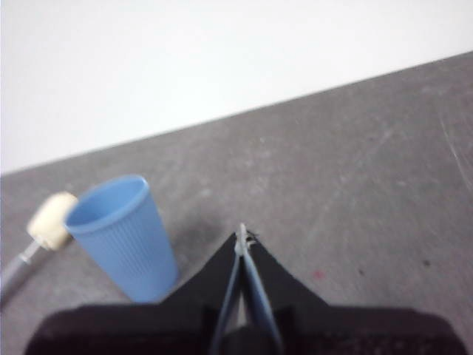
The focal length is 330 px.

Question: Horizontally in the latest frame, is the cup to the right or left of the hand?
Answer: left

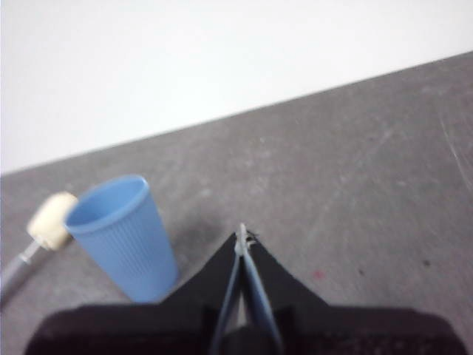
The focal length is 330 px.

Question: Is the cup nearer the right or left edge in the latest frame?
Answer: left

